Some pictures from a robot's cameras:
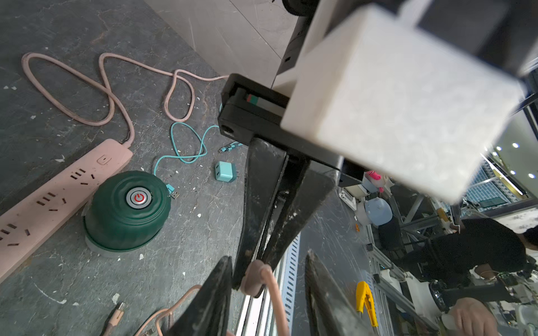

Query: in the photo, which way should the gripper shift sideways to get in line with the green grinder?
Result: left
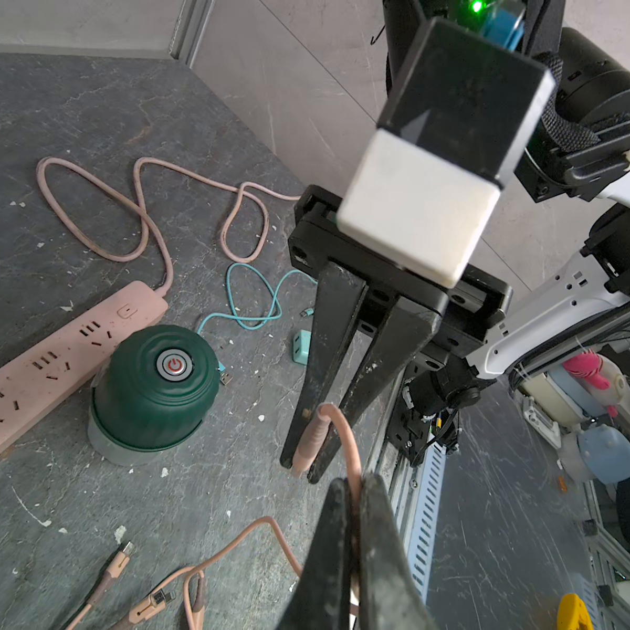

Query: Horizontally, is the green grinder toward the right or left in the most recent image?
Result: left
